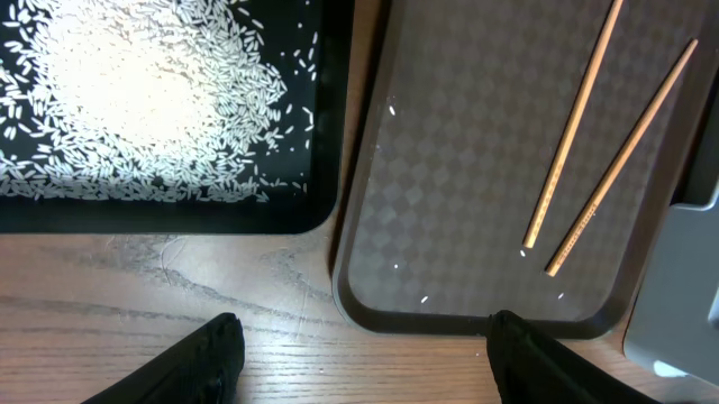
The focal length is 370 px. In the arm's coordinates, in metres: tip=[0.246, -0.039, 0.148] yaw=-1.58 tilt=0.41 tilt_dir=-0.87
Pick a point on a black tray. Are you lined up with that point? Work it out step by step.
Black tray: at (296, 212)
Spot straight below the gripper: (293, 220)
Offset right in the image ≈ 0.004 m
Offset up in the image ≈ 0.000 m
Image right, in the arm's axes = (cos(yaw), sin(yaw)) = (cos(-1.58), sin(-1.58)) = (-0.009, -1.000)
Image up, in the arm's axes = (-sin(yaw), cos(yaw)) = (1.000, -0.009)
Move = offset right × image right + offset up × image up = 0.004 × (-0.009, -1.000) + 0.000 × (1.000, -0.009) = (0.000, -0.004) m
Goal = tip + move = (0.246, -0.039) + (0.000, -0.004) = (0.246, -0.043) m
Distance to move = √(0.000² + (-0.004)²) = 0.004 m
Lined up (within 0.02 m)? 0.004 < 0.02, so yes
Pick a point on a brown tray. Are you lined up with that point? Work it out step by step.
Brown tray: at (485, 60)
Spot straight below the gripper: (293, 220)
Offset right in the image ≈ 0.140 m
Offset up in the image ≈ 0.102 m
Image right, in the arm's axes = (cos(yaw), sin(yaw)) = (cos(-1.58), sin(-1.58)) = (-0.009, -1.000)
Image up, in the arm's axes = (-sin(yaw), cos(yaw)) = (1.000, -0.009)
Move = offset right × image right + offset up × image up = 0.140 × (-0.009, -1.000) + 0.102 × (1.000, -0.009) = (0.101, -0.141) m
Goal = tip + move = (0.246, -0.039) + (0.101, -0.141) = (0.347, -0.180) m
Distance to move = √(0.101² + (-0.141)²) = 0.173 m
Lined up (within 0.02 m)? 0.173 ≥ 0.02, so no
